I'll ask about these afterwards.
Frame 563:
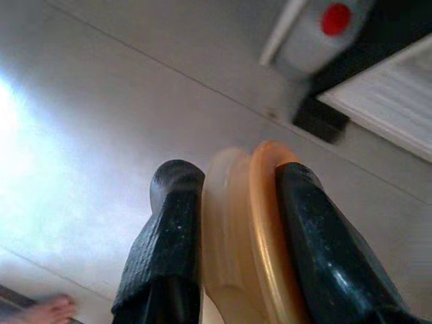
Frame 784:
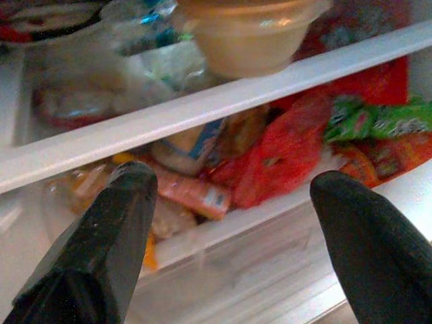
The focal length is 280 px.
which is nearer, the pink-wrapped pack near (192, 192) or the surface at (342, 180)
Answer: The surface at (342, 180).
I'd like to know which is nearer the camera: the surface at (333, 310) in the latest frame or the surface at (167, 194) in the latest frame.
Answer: The surface at (167, 194) in the latest frame.
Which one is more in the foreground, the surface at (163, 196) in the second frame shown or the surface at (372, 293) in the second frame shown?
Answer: The surface at (372, 293) in the second frame shown.
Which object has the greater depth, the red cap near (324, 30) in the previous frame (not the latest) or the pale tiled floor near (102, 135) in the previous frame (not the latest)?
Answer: The pale tiled floor.
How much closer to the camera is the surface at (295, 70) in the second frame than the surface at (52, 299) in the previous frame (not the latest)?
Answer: 444mm.
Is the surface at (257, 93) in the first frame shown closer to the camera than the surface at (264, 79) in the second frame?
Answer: No.
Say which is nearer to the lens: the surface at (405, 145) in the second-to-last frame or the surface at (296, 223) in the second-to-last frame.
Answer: The surface at (296, 223) in the second-to-last frame.
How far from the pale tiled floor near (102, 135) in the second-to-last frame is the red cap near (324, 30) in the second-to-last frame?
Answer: 529mm.
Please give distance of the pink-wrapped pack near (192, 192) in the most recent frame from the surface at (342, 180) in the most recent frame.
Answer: 269mm.
